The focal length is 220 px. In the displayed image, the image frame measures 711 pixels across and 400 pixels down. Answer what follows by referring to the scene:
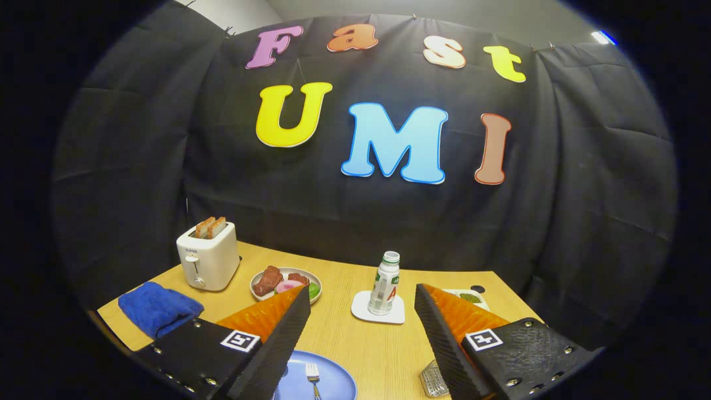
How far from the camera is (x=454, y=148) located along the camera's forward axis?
694mm

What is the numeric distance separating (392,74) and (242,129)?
0.672 meters

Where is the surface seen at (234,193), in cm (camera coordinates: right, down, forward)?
(-53.5, -3.7, 84.7)

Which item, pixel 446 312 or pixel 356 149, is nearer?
pixel 446 312

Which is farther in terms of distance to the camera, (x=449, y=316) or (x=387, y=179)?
(x=387, y=179)

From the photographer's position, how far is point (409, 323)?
452 mm

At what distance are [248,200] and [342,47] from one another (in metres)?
0.856

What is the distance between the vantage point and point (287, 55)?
2.407ft

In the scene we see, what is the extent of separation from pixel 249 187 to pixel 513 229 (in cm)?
110.7

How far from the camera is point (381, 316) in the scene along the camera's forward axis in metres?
0.473

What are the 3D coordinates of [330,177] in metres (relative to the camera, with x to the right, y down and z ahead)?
(-0.091, -0.092, 0.775)

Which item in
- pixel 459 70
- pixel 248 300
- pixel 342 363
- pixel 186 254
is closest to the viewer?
pixel 342 363

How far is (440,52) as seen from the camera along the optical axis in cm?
63.2

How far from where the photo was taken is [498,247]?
71.6 centimetres

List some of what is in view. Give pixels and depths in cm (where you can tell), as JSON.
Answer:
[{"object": "blue plate", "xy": [335, 386]}, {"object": "wire cutlery holder", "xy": [433, 379]}, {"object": "blue cloth", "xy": [157, 310]}, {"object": "white toaster", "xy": [208, 257], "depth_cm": 43.0}, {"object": "bottle", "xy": [386, 283], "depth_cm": 45.3}, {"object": "white coaster", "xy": [363, 308], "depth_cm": 50.4}]

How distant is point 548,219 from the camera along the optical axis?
25.89 inches

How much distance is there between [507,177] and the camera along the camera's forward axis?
26.55 inches

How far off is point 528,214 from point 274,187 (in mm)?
1044
